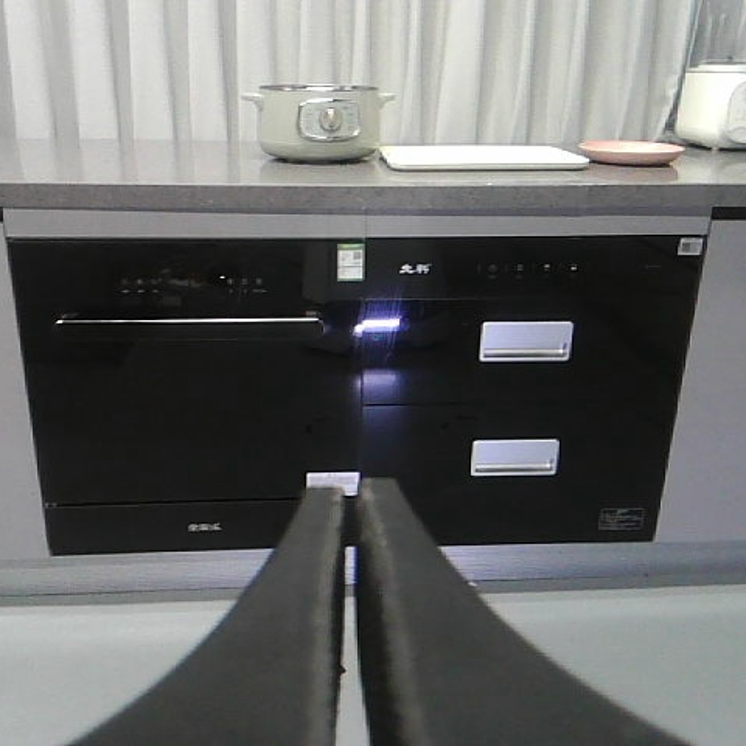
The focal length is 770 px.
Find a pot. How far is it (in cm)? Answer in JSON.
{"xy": [308, 123], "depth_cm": 143.7}
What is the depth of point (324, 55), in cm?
182.9
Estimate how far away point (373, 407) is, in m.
1.382
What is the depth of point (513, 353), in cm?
136.4
